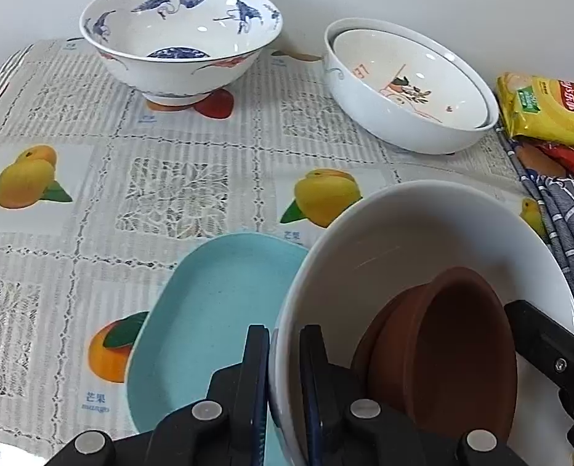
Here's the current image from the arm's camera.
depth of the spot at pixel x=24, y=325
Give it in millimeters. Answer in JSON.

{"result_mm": 195}

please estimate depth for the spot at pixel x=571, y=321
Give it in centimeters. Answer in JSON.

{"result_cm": 12}

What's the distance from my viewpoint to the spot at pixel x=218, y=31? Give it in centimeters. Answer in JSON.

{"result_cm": 35}

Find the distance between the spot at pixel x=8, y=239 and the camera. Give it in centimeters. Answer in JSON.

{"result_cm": 22}

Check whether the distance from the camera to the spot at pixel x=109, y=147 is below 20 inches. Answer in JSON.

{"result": true}

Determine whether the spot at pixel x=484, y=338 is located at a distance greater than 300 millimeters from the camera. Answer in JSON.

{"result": false}

